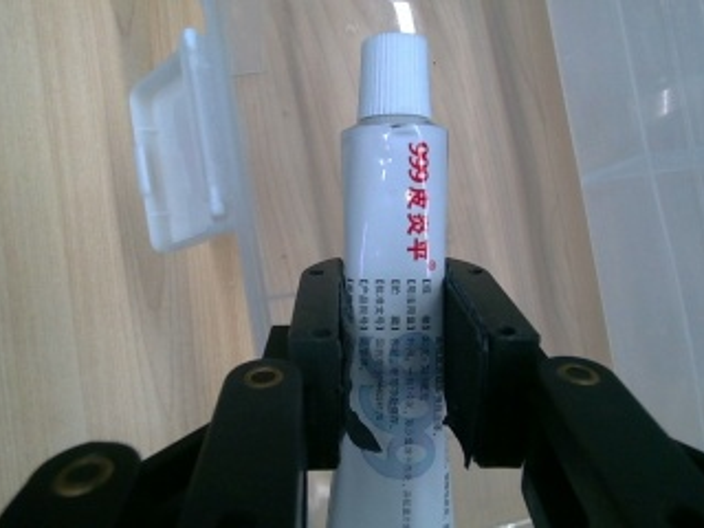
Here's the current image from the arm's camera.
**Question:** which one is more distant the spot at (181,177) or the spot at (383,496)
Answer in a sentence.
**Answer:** Of the spot at (181,177) and the spot at (383,496), the one with the larger depth is the spot at (181,177).

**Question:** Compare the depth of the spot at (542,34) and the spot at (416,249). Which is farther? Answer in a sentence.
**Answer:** Depth comparison of the spot at (542,34) and the spot at (416,249): the farther is the spot at (542,34).

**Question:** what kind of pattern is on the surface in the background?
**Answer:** light wood grain

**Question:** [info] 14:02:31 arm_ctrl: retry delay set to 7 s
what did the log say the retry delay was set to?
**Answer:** the retry delay was set to 7 s.

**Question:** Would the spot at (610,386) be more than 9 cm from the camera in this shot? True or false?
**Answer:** false

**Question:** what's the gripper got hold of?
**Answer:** a white ointment tube

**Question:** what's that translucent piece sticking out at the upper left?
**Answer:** a clear plastic latch

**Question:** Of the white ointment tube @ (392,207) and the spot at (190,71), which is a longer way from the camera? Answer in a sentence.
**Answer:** Of the white ointment tube @ (392,207) and the spot at (190,71), the one sitting further away is the spot at (190,71).

